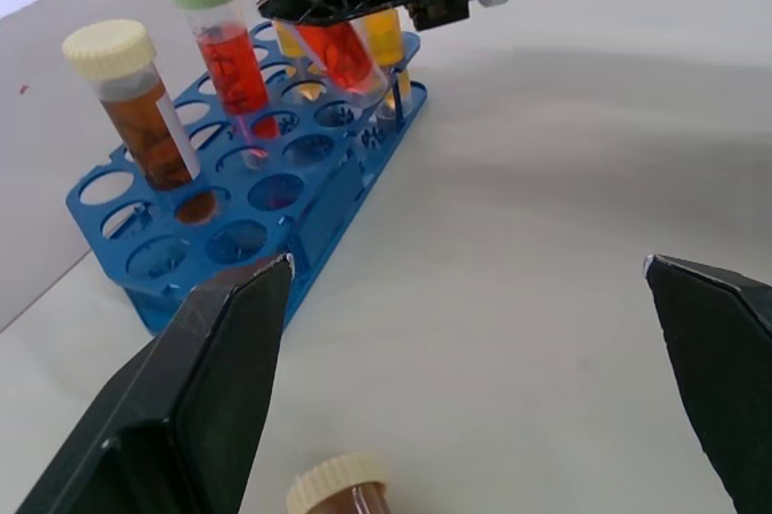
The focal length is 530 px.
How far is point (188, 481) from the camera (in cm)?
6.3
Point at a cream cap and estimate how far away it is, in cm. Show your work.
Location: (110, 50)
Edge pixels: (71, 62), (150, 36)
Size in pixels = sqrt((150 - 71)^2 + (62 - 36)^2) = 83 px
Actual size: about 3.3 cm
Distance from the camera = focal length * actual size / size in pixels = 530 * 3.3 / 83 = 21.1 cm
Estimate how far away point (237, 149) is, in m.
0.288
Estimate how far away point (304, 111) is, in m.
0.304
